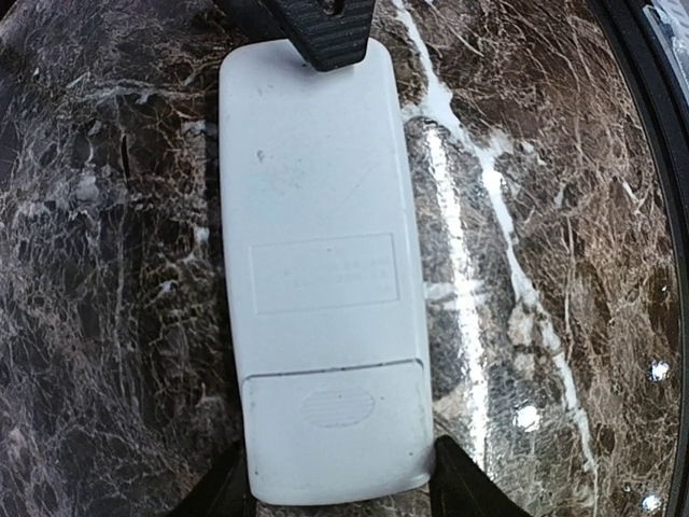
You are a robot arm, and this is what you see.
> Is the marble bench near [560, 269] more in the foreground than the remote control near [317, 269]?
no
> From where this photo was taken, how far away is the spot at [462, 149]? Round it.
Looking through the camera, the spot at [462, 149] is about 12 centimeters away.
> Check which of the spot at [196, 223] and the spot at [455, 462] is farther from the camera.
Of the spot at [196, 223] and the spot at [455, 462], the camera is farther from the spot at [196, 223].
